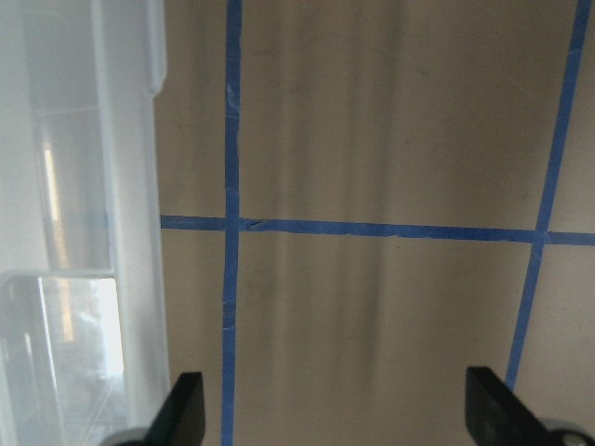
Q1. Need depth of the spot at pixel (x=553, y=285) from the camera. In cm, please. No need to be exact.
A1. 34 cm

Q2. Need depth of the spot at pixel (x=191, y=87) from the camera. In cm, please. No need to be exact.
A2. 29 cm

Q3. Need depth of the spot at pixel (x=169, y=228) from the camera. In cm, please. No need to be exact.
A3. 31 cm

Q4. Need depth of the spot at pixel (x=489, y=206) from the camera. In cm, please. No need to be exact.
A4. 32 cm

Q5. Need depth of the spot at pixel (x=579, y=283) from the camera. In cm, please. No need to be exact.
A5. 34 cm

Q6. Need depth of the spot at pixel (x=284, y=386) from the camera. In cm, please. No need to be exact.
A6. 35 cm

